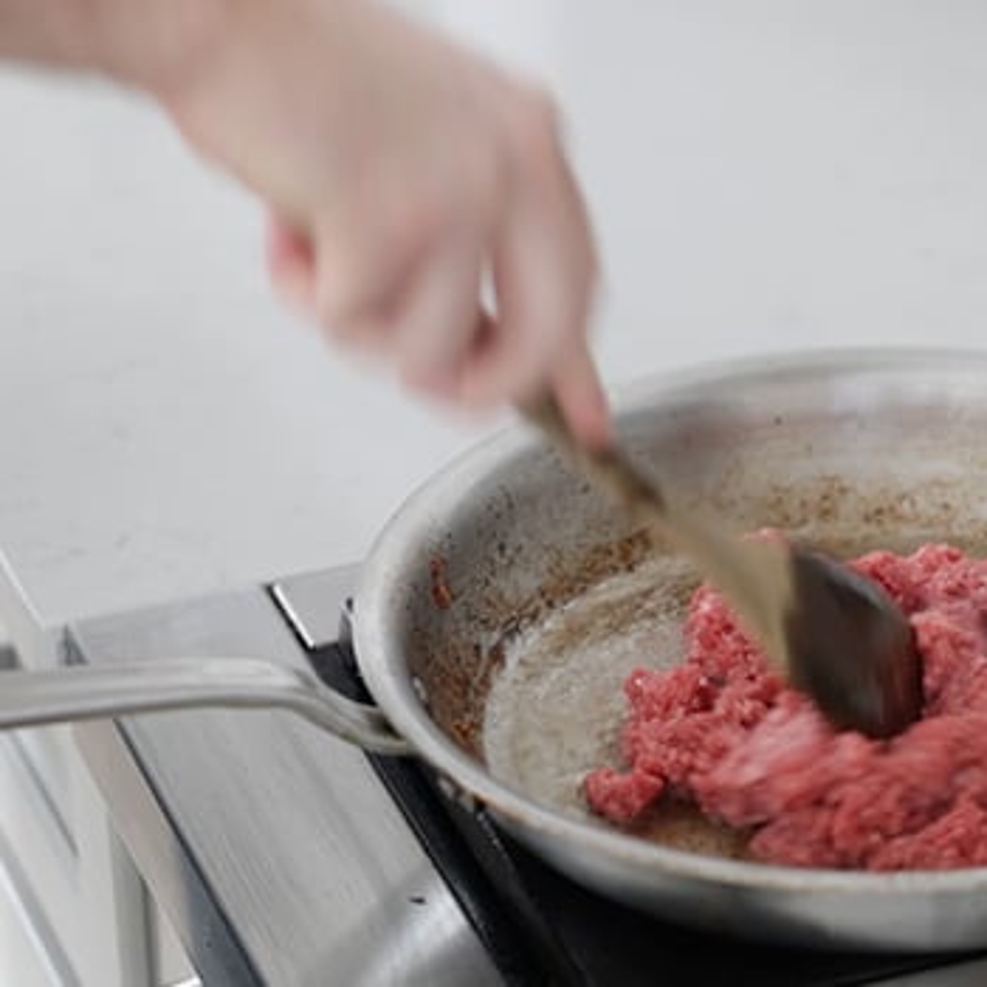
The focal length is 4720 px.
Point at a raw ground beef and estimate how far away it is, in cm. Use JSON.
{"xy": [906, 776], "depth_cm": 132.6}
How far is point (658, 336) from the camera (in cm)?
177.7
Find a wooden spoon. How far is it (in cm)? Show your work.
Location: (779, 596)
Opposite edges: (525, 404), (920, 709)
Apparent size = √((920 − 525)² + (709 − 404)²) = 499 px
True size ≈ 14.0 cm
Depth = focal length × true size / apparent size = 4720 × 14.0 / 499 = 132.4 cm
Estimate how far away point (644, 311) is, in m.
1.80
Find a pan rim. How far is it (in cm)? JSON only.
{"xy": [836, 881], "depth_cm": 124.7}
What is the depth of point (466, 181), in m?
1.14
